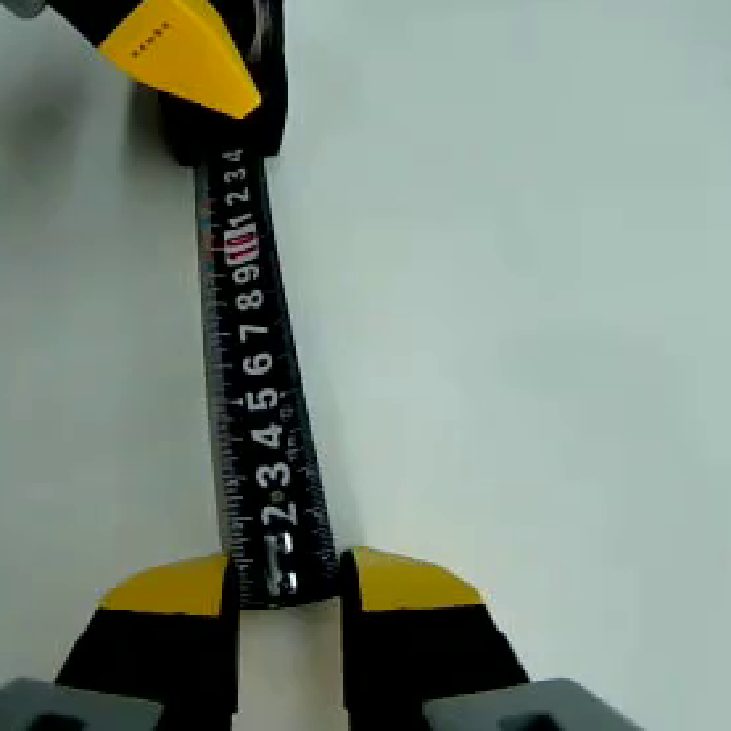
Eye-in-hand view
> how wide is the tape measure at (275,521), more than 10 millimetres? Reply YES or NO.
YES.
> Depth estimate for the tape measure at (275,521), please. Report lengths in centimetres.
11.3 centimetres.
